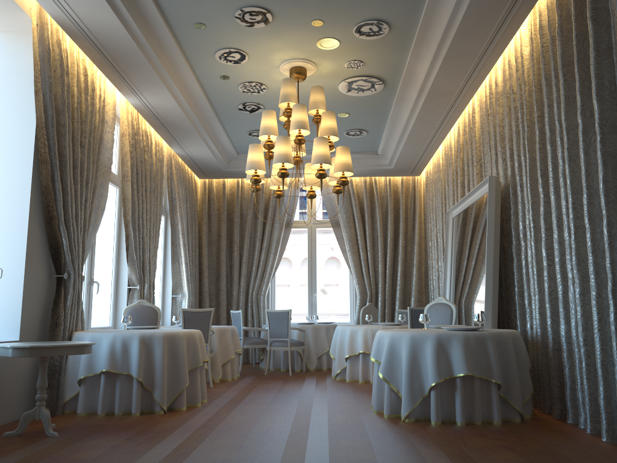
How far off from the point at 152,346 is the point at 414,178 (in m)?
7.97

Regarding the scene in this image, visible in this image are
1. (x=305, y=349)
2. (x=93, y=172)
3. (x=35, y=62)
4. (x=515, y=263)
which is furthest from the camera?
(x=305, y=349)

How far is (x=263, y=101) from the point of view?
27.5 feet

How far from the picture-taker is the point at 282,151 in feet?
20.8

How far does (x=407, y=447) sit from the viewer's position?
4.04 meters

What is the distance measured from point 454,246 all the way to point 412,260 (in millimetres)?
3635

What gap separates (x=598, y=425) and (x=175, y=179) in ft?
26.4

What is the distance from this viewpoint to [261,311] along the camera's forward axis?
1140cm

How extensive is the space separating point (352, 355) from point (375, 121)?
399 centimetres

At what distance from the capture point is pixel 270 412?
5.58 metres

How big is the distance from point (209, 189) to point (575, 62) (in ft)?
28.9

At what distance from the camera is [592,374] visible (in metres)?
4.50

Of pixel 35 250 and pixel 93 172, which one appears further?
pixel 93 172

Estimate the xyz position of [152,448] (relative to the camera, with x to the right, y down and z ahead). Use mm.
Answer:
(-1179, 1644, 4045)

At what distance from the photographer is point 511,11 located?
5474 millimetres

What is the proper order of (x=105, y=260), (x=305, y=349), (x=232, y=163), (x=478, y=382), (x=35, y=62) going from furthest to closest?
(x=232, y=163)
(x=305, y=349)
(x=105, y=260)
(x=35, y=62)
(x=478, y=382)

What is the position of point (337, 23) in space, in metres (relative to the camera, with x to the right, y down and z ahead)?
(0.34, -2.40, 6.17)

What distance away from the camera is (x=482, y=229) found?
676cm

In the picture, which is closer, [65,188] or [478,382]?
[478,382]

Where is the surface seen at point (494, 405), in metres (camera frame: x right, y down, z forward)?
(1.71, 1.60, 4.91)

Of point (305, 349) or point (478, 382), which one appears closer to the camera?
point (478, 382)

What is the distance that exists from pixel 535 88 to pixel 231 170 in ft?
23.2

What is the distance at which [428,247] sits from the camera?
37.5ft
